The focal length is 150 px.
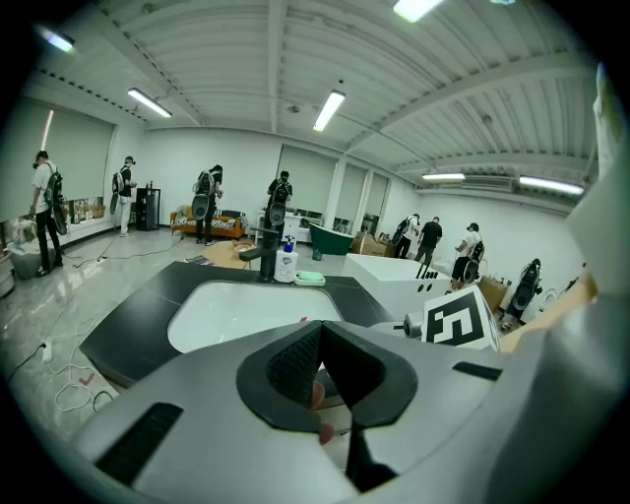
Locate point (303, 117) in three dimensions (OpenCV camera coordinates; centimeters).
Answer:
(-28.4, -265.5, 236.9)

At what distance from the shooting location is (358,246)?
12.584 feet

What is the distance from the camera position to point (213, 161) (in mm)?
2799

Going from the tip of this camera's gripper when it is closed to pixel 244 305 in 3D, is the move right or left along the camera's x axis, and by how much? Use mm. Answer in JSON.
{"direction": "left", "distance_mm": 218}

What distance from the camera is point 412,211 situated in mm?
4418

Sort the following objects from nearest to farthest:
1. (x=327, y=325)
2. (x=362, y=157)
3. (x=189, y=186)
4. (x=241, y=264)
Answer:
(x=327, y=325) → (x=241, y=264) → (x=189, y=186) → (x=362, y=157)

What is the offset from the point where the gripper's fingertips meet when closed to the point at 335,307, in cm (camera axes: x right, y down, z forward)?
(4.7, 12.9, 34.6)

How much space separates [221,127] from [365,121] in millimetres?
3217

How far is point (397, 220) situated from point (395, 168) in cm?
160.7

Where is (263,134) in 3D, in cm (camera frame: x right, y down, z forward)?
(-132.6, -283.4, 295.1)

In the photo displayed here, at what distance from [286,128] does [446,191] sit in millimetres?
4508

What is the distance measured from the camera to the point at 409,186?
164.46 inches

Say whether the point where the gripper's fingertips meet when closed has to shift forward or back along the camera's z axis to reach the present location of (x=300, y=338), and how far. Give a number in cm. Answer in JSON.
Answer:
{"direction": "back", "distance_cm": 3.0}

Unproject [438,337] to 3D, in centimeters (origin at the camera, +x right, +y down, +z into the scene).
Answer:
(11.6, 8.3, 10.8)

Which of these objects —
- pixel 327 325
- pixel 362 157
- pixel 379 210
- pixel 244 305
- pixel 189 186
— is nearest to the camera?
pixel 327 325

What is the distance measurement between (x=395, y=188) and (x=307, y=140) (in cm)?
291.5

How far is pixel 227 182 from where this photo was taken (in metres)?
3.056

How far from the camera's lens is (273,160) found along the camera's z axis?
3.217 meters

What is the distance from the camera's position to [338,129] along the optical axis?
2.648 metres

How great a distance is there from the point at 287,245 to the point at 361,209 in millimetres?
4103

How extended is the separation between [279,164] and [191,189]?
2.246 meters

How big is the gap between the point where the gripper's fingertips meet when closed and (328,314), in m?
0.341

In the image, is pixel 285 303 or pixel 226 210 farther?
pixel 226 210

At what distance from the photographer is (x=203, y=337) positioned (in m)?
0.244

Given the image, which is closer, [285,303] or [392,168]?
[285,303]

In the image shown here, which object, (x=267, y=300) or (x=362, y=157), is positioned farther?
(x=362, y=157)

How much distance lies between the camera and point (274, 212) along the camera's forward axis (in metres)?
2.788
